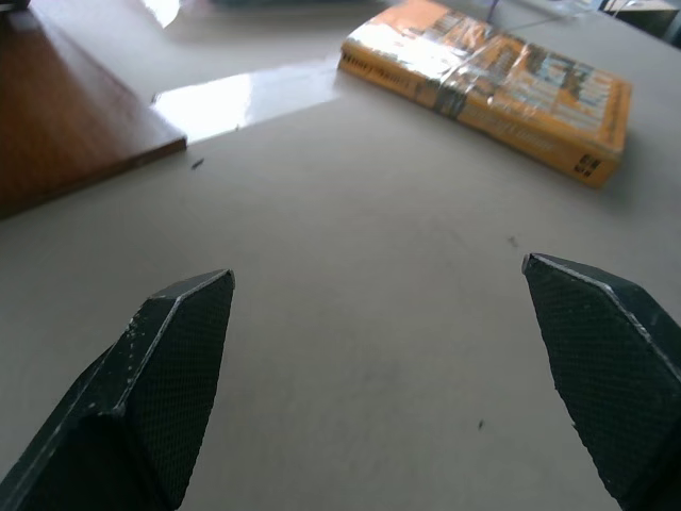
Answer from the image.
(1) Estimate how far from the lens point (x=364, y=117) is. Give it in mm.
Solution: It's roughly 278mm from the lens.
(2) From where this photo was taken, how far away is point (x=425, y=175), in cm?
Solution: It's 24.8cm away.
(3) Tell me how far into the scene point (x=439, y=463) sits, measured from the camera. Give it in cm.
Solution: Roughly 13.8cm.
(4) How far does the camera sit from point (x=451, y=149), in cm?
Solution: Around 27.6cm.
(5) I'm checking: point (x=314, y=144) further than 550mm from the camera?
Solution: No.
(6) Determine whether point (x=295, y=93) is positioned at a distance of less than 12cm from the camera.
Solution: No.
